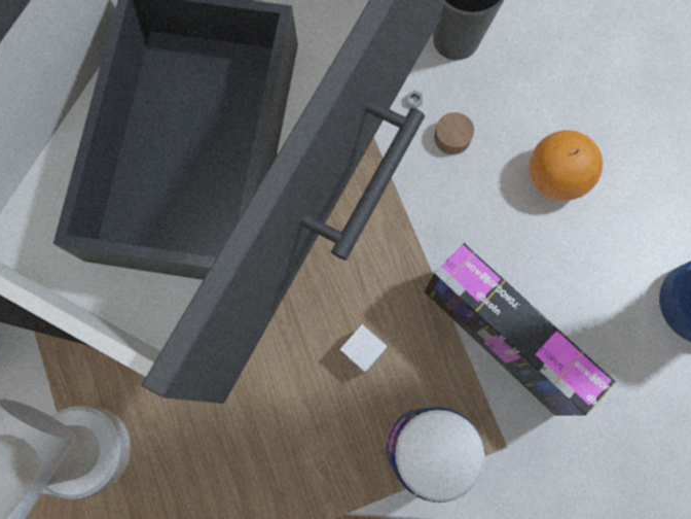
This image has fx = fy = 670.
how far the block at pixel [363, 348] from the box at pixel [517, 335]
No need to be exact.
0.14 meters
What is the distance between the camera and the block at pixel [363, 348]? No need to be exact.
0.62 meters
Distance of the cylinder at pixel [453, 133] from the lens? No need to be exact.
0.68 meters
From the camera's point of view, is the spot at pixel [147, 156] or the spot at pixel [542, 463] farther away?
The spot at pixel [542, 463]
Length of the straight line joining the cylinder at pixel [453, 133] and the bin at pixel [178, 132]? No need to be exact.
0.30 meters
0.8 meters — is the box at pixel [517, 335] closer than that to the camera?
Yes
